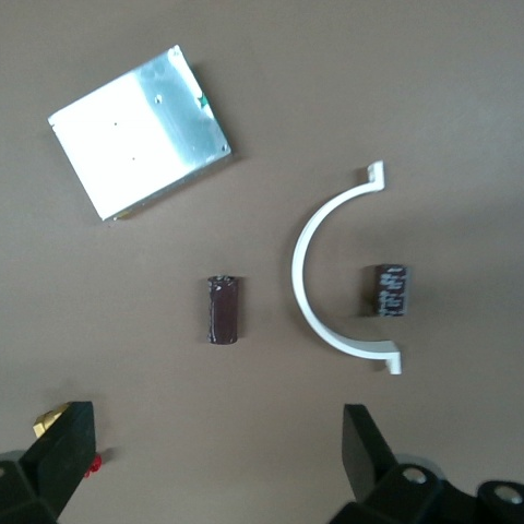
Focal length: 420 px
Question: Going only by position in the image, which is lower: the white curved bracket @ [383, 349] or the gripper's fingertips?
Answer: The gripper's fingertips are lower in the image.

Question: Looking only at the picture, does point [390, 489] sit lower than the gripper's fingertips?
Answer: Yes.

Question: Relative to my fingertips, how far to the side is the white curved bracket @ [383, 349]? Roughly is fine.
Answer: Close to 6 in right.

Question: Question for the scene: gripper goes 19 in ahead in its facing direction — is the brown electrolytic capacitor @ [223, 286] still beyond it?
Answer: No.

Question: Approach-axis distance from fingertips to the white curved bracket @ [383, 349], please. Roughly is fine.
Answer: Close to 9 in.

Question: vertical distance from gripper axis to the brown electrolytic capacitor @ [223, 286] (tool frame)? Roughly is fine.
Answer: I'd say 1 in up.

